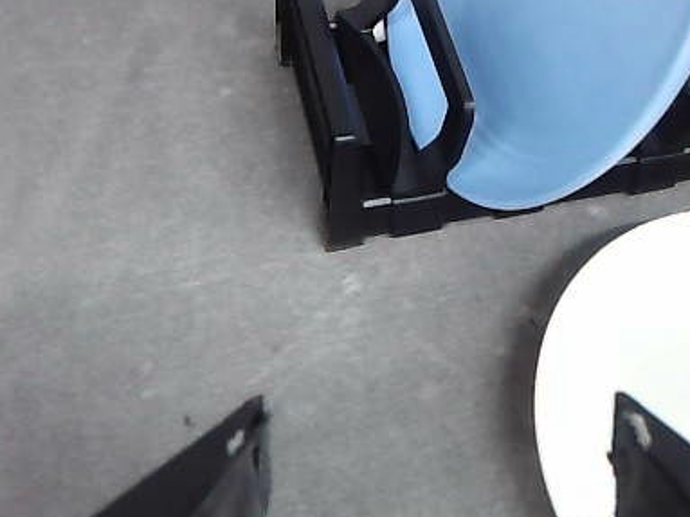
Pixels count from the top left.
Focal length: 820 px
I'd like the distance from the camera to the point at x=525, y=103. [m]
Approximately 0.348 m.
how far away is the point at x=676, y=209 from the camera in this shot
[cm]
Its depth is about 38.5 cm.
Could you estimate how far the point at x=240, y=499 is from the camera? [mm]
110 mm from the camera.
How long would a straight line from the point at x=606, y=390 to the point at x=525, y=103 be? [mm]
Roughly 127 mm.
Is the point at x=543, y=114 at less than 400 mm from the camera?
yes
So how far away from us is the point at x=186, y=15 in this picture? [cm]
It's about 42.6 cm away.
